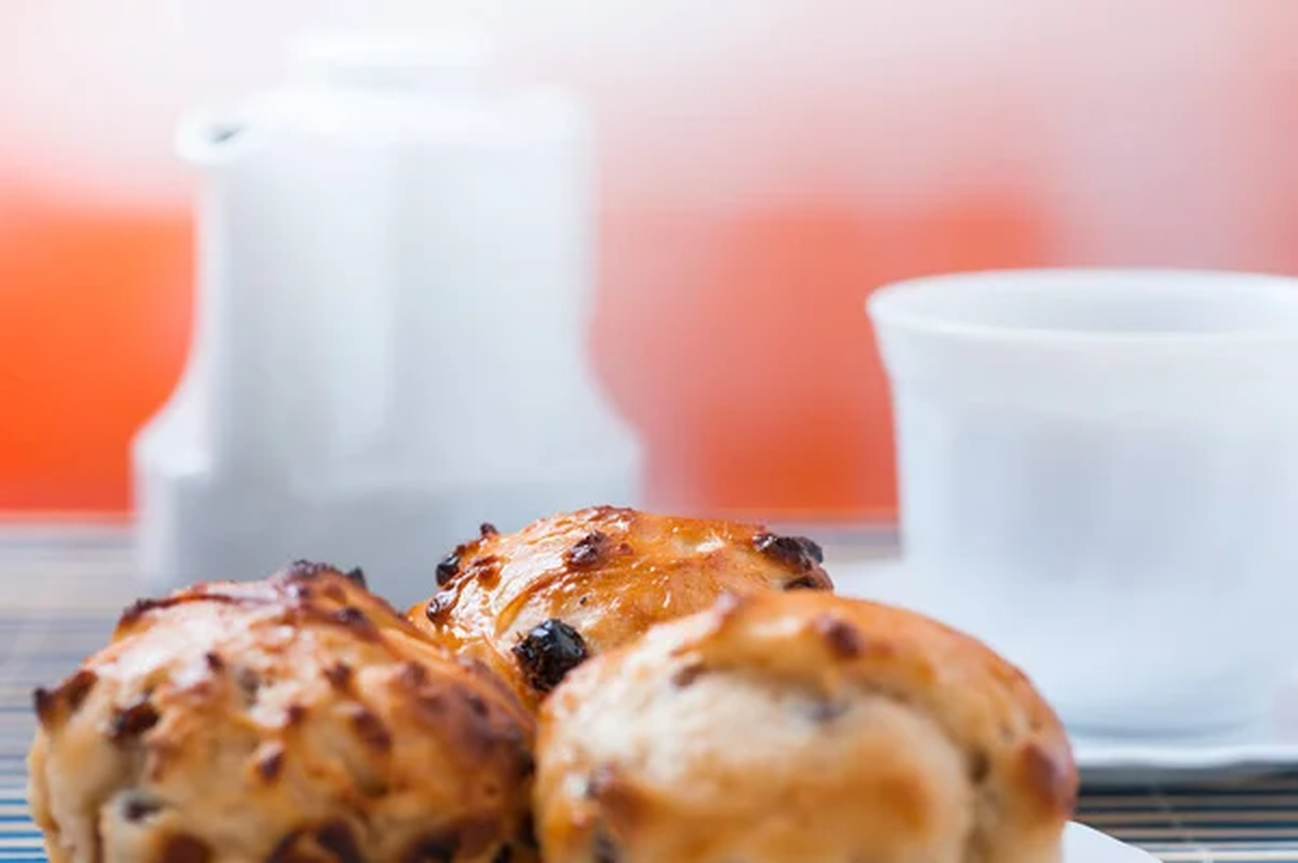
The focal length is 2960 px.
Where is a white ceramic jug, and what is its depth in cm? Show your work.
Location: (381, 323)
Opposite edges: (303, 556), (472, 42)
Apparent span = sqrt((472 - 303)^2 + (556 - 42)^2) = 541 px
Physical span: about 15.0 cm
Distance from the camera = focal length * physical span / apparent span = 2960 * 15.0 / 541 = 82.1 cm
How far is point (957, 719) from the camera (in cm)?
49.3
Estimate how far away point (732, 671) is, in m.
0.495
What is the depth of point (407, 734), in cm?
49.5
